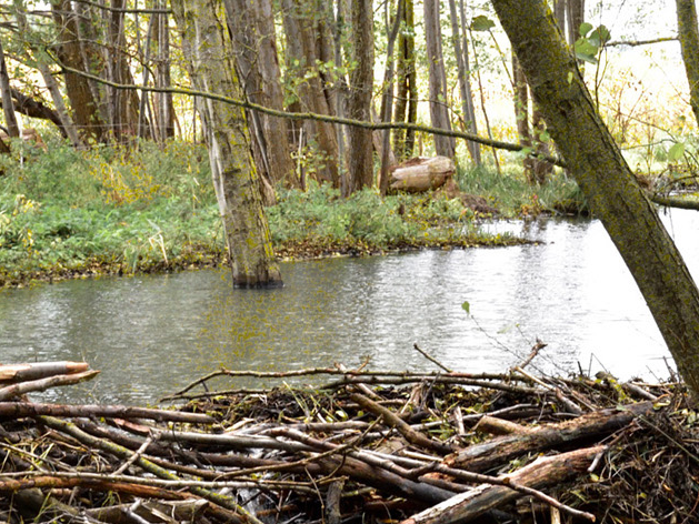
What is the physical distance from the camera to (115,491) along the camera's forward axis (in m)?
4.25

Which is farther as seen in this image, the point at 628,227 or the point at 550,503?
the point at 550,503

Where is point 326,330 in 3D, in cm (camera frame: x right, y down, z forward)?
(-17, 53, 1030)

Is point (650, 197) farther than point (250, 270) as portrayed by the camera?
No

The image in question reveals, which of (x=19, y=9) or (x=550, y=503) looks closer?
(x=550, y=503)

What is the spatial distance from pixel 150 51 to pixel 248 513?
25.7m

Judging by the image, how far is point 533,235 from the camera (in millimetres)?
20658

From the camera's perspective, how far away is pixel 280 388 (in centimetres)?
576

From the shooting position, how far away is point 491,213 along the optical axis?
24.5 metres

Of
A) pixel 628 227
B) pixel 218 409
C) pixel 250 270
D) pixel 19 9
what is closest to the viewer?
pixel 628 227

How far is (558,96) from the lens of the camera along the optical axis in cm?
249

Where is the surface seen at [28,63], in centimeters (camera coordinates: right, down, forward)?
(-605, -378, 2594)

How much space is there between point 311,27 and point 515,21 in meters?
21.7

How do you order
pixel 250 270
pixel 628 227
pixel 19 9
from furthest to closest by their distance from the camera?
1. pixel 19 9
2. pixel 250 270
3. pixel 628 227

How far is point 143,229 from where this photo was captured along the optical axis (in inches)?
679

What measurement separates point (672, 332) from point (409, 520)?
2.10 m

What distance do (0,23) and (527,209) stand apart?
10.1 meters

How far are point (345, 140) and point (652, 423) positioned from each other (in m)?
17.7

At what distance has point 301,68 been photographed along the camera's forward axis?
20.9 metres

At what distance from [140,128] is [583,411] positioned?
84.4 feet

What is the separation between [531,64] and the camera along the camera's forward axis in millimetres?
2504

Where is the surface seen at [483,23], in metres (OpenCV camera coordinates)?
(0.25, -0.45, 2.45)

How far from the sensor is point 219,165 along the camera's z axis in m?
13.8
